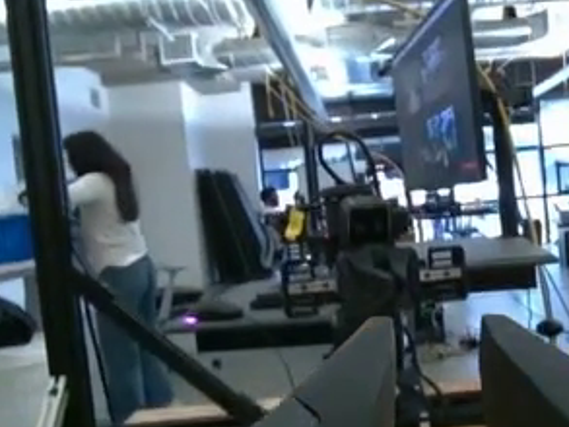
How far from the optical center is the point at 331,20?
4992 millimetres

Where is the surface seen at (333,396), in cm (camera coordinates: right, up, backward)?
(0.6, -2.1, -7.3)

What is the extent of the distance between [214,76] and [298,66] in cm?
91.5

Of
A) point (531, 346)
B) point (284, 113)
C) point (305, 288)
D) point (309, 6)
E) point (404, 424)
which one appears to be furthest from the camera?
point (284, 113)

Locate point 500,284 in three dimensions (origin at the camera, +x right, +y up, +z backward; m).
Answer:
(0.402, -0.132, -1.124)

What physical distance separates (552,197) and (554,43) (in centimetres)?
127.8

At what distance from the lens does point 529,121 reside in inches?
198.85

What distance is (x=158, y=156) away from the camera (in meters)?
5.469

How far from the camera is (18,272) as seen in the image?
256.6 cm

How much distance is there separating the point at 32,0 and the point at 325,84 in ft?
14.949

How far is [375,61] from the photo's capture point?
511.1cm

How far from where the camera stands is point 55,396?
2.531 ft

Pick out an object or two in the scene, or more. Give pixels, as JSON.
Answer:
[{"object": "person", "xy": [109, 247]}]

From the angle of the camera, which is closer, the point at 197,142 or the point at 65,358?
the point at 65,358

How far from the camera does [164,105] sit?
548.5cm

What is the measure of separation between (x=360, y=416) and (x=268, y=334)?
1.198m

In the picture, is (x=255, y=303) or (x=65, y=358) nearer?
(x=65, y=358)

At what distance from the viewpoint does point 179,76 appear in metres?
5.470
